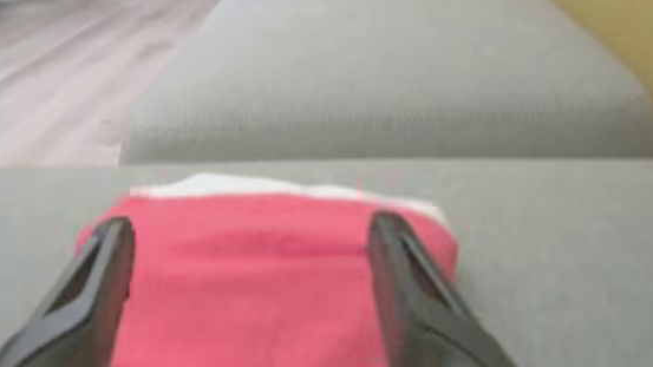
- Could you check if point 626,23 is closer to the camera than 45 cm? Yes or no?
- no
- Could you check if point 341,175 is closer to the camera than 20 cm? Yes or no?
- no
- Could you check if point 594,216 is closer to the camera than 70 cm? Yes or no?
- yes
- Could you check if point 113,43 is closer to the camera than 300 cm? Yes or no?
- yes
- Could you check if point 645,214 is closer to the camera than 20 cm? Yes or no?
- no
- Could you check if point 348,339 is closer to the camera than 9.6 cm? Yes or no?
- no
